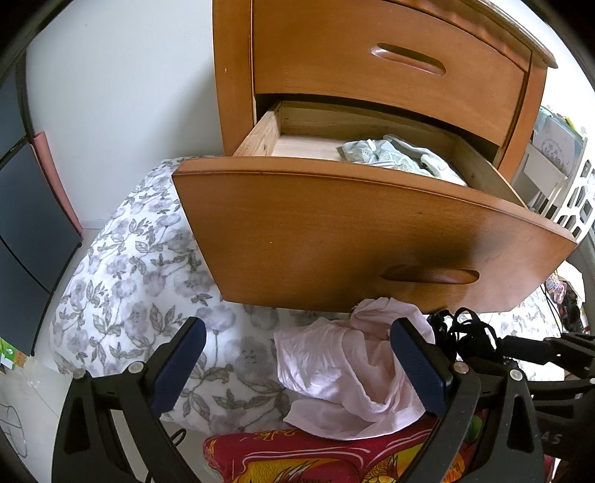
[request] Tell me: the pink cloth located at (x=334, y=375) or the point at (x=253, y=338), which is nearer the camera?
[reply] the pink cloth located at (x=334, y=375)
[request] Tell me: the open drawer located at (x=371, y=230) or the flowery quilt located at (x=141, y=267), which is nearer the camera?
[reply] the open drawer
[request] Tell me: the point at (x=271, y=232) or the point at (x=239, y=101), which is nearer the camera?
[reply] the point at (x=271, y=232)
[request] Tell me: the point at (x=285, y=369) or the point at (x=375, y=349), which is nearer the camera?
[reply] the point at (x=375, y=349)
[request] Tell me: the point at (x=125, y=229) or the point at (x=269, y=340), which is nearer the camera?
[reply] the point at (x=269, y=340)
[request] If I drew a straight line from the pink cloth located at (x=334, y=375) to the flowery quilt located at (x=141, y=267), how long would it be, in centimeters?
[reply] 42 cm
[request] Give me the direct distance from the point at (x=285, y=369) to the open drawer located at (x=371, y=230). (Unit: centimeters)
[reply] 14 cm
